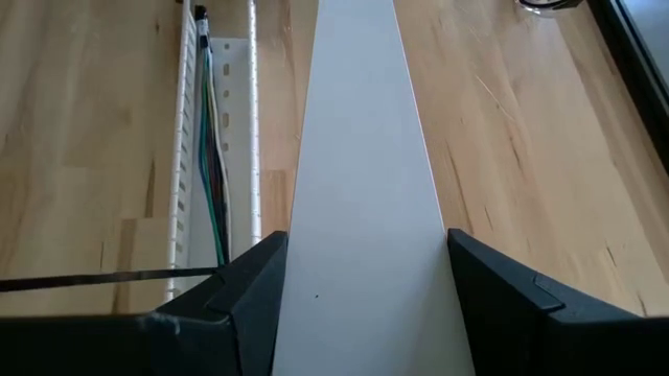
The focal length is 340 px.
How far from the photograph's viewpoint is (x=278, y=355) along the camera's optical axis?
7.9 centimetres

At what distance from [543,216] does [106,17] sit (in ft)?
1.379

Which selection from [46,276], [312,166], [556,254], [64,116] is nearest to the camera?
[312,166]

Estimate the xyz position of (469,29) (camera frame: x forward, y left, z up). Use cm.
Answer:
(36.1, -14.5, 17.1)

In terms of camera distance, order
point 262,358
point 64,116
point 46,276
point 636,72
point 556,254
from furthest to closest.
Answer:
point 636,72, point 556,254, point 64,116, point 46,276, point 262,358

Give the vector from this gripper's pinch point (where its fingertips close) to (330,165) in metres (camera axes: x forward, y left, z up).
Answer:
(0.006, 0.012, 0.026)

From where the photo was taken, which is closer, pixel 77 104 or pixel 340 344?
pixel 340 344

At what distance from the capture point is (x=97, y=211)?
9.28 inches

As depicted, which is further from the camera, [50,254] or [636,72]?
[636,72]

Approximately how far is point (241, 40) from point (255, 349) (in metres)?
0.299

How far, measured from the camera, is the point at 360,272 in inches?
3.59

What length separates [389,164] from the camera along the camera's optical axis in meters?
0.115

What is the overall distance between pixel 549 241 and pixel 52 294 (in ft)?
1.216

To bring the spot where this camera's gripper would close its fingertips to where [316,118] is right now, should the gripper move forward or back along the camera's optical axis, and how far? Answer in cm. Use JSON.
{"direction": "forward", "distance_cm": 2.0}

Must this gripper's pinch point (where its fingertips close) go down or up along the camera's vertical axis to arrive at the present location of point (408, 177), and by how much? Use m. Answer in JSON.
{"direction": "up", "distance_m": 0.023}

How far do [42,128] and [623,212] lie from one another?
49.4 cm

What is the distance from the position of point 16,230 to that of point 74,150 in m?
0.064

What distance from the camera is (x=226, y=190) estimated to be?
0.840 ft

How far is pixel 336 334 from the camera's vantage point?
82 millimetres

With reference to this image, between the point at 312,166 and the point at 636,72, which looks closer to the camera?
the point at 312,166

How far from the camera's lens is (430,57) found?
0.337m

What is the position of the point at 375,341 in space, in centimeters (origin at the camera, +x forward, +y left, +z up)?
(8.1, -1.0, -3.6)

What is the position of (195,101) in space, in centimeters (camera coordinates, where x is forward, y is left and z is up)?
(27.8, 11.4, 7.2)

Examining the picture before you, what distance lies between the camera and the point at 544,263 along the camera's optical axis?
10.97 inches

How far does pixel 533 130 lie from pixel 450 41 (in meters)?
0.123

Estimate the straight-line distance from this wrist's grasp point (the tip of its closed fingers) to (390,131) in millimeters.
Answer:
45

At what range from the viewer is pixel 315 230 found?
0.099 m
